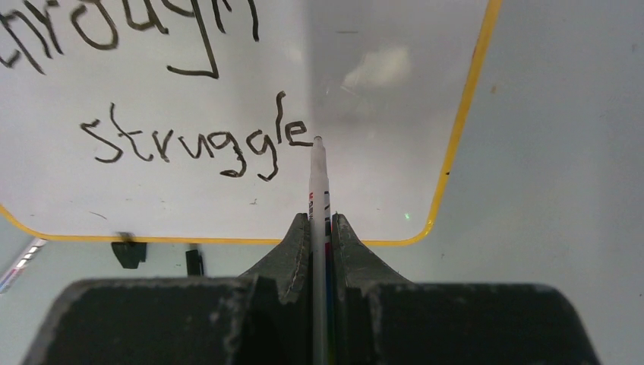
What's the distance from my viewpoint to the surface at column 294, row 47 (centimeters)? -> That's 16.6 cm.
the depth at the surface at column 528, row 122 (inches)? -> The surface at column 528, row 122 sits about 11.7 in away.
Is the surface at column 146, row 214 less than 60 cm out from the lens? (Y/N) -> Y.
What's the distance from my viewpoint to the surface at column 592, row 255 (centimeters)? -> That's 28.4 cm.
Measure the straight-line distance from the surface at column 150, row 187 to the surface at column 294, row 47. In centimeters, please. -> The distance is about 15.2 cm.
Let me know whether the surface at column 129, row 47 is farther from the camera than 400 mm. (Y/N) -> N.
